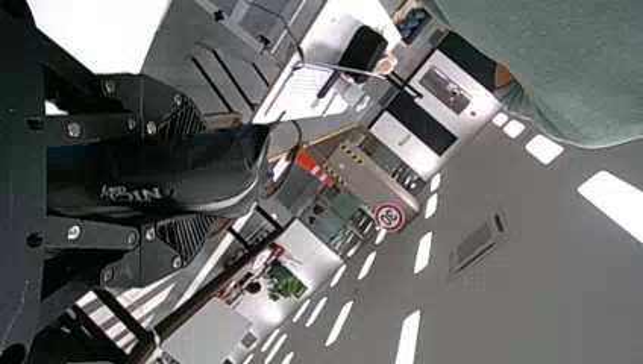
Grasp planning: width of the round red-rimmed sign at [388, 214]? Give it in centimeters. about 40.7 centimeters
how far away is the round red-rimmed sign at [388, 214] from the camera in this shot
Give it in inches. about 196.4 inches
